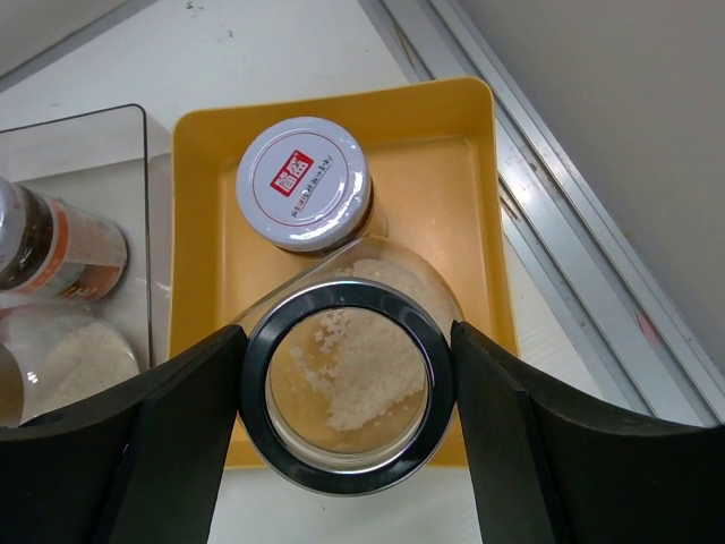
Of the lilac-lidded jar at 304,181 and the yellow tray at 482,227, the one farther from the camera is the yellow tray.
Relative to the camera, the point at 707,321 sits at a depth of 25.7 centimeters.
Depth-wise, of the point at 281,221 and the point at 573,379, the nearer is the point at 281,221.
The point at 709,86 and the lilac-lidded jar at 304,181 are 18.5 centimeters apart.
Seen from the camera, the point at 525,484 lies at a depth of 8.2 centimeters.
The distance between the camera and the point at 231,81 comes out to 32.5 centimeters.
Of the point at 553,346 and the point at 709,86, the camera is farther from the point at 553,346.
